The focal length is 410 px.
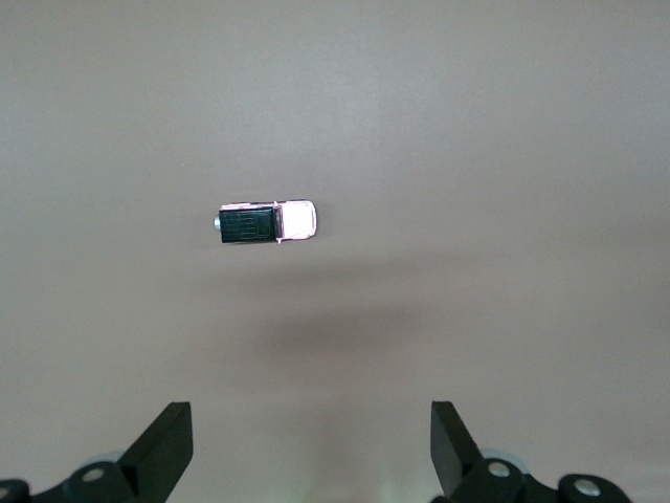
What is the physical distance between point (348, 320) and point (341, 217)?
0.150 m

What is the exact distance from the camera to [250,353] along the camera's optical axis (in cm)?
60.4

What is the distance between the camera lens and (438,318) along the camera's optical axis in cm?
59.4

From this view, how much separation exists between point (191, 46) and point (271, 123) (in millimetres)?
139

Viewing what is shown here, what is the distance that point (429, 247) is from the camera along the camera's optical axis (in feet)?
1.881

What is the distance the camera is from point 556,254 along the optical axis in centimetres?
57.6

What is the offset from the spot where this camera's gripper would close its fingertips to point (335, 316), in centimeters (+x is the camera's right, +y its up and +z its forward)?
(0.6, -2.7, 42.9)

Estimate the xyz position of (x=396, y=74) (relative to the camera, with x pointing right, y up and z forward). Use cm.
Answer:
(7.5, 23.6, 52.6)

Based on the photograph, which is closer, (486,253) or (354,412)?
(486,253)

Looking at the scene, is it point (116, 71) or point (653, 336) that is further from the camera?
point (653, 336)

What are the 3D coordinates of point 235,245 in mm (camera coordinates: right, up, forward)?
(-145, 15, 572)

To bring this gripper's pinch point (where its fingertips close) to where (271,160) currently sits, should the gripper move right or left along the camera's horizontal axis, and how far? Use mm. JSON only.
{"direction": "left", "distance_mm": 80}

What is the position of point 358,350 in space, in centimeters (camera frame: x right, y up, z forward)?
(3.0, -14.0, 60.4)

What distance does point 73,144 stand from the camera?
541 millimetres

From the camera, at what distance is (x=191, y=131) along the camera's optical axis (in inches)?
21.25

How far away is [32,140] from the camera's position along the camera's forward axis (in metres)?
0.540

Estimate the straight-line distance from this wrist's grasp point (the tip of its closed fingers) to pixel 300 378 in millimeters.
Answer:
467

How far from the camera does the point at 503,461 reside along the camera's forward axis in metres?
0.109

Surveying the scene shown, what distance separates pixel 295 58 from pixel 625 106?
17.37 inches

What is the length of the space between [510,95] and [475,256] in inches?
8.60

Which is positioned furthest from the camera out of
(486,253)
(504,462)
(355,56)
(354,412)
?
(354,412)

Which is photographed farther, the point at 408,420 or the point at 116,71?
the point at 408,420

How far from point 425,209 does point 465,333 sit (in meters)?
0.196

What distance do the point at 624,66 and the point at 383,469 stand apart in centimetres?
67.3

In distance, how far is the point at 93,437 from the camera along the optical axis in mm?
630

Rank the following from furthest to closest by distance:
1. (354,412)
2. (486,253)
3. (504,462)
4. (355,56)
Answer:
(354,412) → (486,253) → (355,56) → (504,462)

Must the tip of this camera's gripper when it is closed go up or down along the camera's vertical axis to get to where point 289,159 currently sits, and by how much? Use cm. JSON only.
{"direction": "up", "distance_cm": 19.2}
